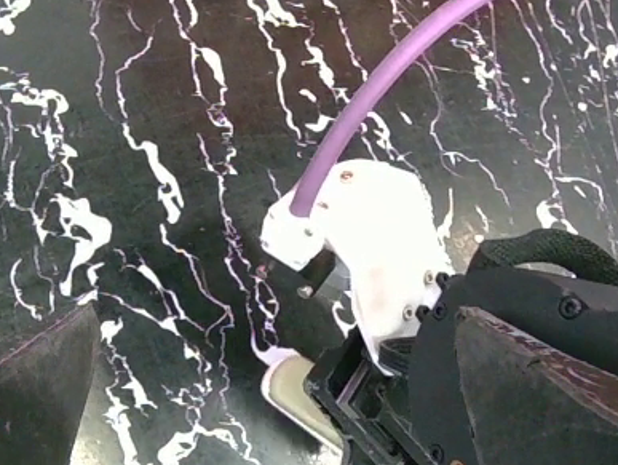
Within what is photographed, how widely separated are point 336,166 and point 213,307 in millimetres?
161

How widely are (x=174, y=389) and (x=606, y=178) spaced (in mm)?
340

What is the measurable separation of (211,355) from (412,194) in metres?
0.180

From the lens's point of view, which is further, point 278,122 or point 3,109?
point 278,122

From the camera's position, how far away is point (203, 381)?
36.3 cm

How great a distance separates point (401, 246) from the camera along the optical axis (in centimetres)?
23.5

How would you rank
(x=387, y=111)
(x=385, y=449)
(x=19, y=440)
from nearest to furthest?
1. (x=19, y=440)
2. (x=385, y=449)
3. (x=387, y=111)

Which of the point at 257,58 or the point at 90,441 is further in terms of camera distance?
the point at 257,58

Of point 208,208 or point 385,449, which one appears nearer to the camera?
point 385,449

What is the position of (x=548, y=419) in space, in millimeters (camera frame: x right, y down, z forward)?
(38, 29, 99)

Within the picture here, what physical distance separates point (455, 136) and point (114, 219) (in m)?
0.235

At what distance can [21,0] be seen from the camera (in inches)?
14.50

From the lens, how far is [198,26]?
0.397 m

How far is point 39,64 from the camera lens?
0.365 meters

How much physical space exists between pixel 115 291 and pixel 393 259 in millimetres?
192

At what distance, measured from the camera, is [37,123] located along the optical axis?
0.359 metres

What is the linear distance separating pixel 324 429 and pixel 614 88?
1.130 ft

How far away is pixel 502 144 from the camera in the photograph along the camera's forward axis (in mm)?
445

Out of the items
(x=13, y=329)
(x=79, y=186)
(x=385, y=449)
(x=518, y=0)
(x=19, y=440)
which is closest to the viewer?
(x=19, y=440)

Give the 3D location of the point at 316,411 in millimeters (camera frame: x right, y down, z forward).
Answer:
(4, 93, 324)

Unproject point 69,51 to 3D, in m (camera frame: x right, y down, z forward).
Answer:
(-0.146, -0.110, 0.371)

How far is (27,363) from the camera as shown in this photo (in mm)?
108

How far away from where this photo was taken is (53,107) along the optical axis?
0.364 meters
